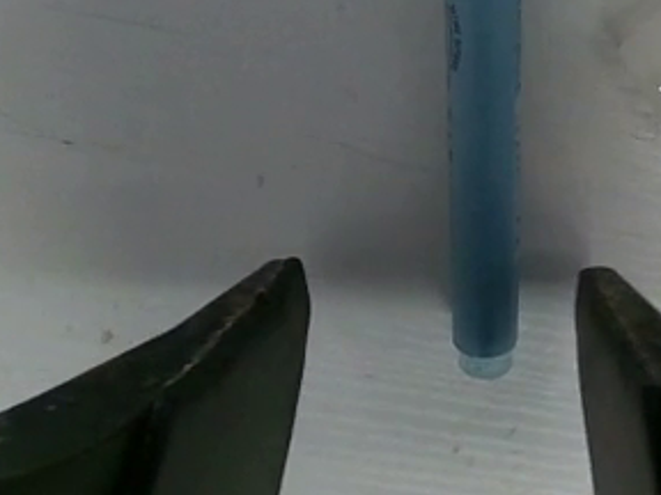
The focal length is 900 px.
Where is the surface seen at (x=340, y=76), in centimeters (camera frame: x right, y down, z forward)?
(0.2, -2.7, 14.0)

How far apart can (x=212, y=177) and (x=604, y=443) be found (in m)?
0.077

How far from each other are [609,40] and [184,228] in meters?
0.078

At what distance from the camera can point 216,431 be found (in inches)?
4.04

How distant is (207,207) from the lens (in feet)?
0.514

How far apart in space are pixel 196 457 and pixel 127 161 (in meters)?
0.071

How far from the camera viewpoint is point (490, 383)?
0.552 ft

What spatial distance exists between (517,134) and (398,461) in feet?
0.252

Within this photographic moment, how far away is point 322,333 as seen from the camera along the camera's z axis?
167mm

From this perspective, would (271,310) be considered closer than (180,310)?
Yes

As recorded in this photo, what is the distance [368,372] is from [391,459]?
0.022 meters

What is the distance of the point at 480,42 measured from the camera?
0.126m

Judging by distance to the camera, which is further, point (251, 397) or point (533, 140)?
point (533, 140)

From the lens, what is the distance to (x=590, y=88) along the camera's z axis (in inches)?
5.29

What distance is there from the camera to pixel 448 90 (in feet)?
0.448

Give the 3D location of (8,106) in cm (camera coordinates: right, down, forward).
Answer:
(-5.1, -2.3, 15.2)

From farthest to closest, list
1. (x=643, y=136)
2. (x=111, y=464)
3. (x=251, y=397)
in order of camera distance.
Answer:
(x=643, y=136), (x=251, y=397), (x=111, y=464)

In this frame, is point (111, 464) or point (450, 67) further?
point (450, 67)

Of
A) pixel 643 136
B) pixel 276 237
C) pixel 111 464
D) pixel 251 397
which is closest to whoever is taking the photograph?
pixel 111 464

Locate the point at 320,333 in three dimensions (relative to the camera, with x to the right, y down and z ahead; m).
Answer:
(-0.001, 0.015, 0.167)

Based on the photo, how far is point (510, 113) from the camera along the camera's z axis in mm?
133

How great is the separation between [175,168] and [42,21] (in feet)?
0.099

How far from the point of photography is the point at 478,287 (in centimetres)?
15.1
